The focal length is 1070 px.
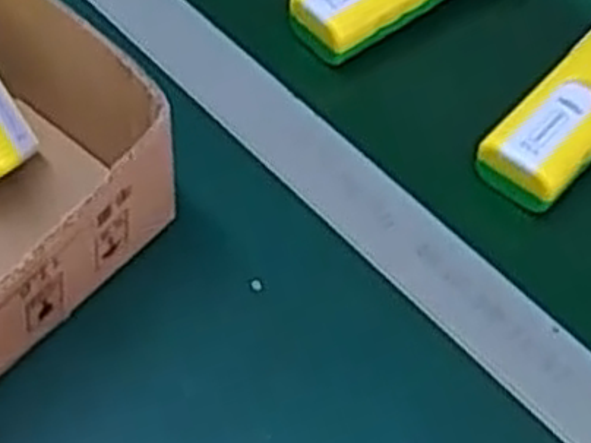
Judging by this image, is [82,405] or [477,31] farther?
[477,31]

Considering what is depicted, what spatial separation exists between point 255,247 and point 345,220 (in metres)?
0.045

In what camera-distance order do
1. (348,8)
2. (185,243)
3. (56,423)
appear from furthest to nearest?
(348,8)
(185,243)
(56,423)

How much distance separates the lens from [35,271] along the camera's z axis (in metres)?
0.395

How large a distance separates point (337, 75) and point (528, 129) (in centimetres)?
12.7

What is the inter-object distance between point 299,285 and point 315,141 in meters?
0.082

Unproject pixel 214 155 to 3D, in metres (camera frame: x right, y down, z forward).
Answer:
(-0.038, -0.031, 0.508)

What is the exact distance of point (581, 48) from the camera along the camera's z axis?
1.804 feet

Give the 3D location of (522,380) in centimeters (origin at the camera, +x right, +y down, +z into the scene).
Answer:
(9.6, 6.7, 46.8)

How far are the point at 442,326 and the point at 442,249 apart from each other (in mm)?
41

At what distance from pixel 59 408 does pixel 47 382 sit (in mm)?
12

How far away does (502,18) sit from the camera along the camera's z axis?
0.660 m

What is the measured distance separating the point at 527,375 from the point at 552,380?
10mm

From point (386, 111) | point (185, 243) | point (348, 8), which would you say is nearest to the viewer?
point (185, 243)

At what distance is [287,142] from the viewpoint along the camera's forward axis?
523 millimetres

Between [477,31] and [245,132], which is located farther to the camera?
[477,31]

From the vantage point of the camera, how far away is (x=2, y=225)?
461mm

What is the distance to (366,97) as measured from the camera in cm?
61.3

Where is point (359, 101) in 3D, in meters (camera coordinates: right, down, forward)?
(0.036, -0.068, 0.612)

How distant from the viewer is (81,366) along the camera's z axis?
1.484 feet

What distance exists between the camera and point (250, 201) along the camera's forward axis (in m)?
0.502

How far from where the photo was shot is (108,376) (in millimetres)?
453

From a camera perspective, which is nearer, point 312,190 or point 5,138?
point 5,138
